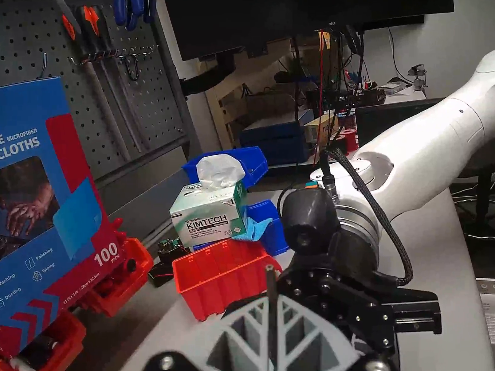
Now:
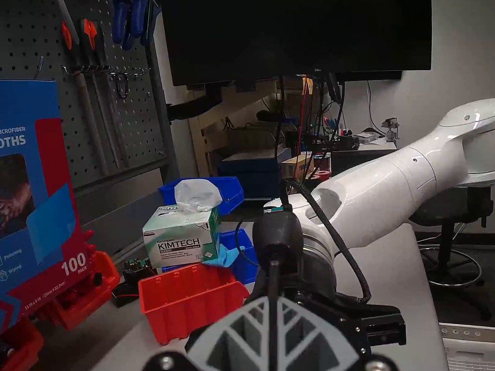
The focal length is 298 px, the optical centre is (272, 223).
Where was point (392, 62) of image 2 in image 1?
[412, 7]
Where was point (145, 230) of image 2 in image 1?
[173, 212]
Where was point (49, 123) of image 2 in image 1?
[60, 120]
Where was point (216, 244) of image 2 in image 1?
[244, 219]
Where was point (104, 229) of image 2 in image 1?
[134, 214]
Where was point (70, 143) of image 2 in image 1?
[89, 133]
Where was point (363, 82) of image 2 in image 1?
[384, 29]
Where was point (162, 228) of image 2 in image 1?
[188, 208]
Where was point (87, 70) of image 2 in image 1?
[94, 58]
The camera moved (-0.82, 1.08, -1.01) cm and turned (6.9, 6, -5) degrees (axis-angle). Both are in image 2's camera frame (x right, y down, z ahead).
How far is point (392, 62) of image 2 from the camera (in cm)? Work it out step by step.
Same point in image 1: (412, 7)
Lens distortion: too large to triangulate
Estimated depth ≈ 64.8 cm
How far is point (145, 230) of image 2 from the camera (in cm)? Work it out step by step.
Same point in image 1: (173, 212)
Lens distortion: small
Without the rotation = (173, 212) rotated by (-6.9, -6, 5) degrees = (137, 238)
Parallax in x = 137 - 145 = -8 px, too small to triangulate
Estimated depth ≈ 49.1 cm
